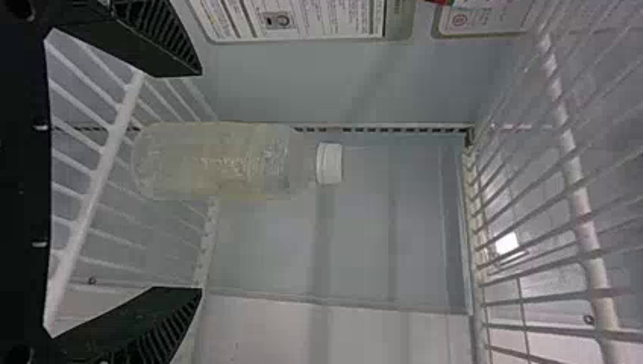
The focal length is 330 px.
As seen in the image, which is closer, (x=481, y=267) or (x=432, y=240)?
(x=481, y=267)

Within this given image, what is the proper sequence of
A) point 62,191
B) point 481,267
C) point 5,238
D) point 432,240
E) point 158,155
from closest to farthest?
point 5,238 → point 62,191 → point 158,155 → point 481,267 → point 432,240

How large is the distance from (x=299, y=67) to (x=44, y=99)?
23.4 centimetres

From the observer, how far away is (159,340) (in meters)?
0.15

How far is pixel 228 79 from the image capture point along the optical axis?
12.45 inches

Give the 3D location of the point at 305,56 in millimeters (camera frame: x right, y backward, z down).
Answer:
(-18, -280, -106)

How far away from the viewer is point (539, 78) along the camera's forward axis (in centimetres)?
20.6

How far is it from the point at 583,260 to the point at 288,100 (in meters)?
0.27

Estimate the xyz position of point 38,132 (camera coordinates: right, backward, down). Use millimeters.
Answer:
(-67, -76, -11)

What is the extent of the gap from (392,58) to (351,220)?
178mm

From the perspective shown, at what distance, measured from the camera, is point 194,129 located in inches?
9.57

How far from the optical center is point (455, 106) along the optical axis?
0.32m

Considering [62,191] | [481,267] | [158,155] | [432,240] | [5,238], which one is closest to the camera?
[5,238]

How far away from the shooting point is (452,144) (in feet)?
1.23

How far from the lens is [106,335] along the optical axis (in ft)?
0.40

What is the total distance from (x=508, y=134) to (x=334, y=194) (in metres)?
0.19

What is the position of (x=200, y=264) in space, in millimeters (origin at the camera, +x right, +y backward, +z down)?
(-133, -348, 89)

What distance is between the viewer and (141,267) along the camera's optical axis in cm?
26.1

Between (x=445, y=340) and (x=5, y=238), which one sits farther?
(x=445, y=340)

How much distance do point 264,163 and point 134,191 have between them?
10.6cm

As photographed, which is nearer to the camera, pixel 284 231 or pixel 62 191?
pixel 62 191

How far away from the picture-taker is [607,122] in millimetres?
145
